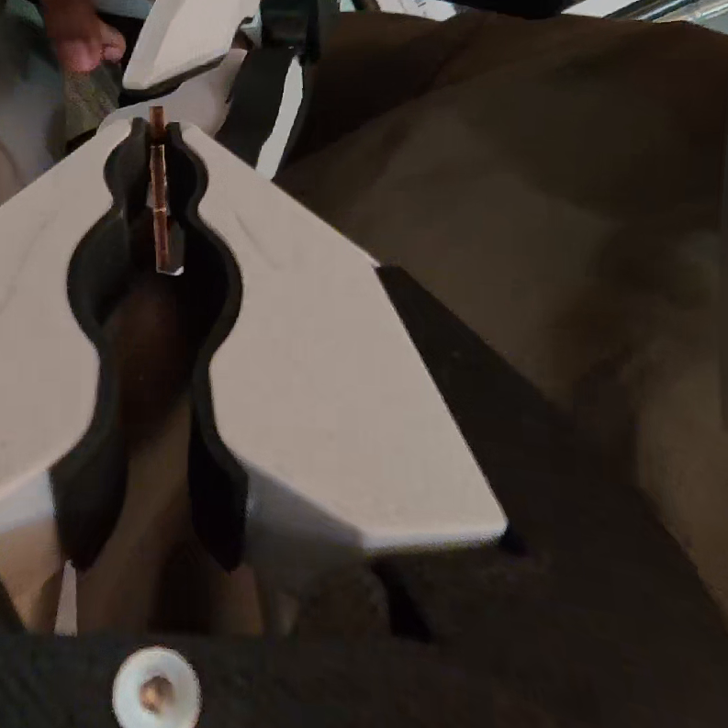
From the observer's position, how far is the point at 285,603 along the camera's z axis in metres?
0.082

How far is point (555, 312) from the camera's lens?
29.0 centimetres

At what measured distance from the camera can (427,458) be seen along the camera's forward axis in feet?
0.258

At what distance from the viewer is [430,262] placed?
300mm

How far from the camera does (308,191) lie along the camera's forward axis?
1.056 feet

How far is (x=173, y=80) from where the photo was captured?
5.80 inches

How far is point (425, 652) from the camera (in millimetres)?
62

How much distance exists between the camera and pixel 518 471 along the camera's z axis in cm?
8.0

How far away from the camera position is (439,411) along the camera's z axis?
0.273 ft
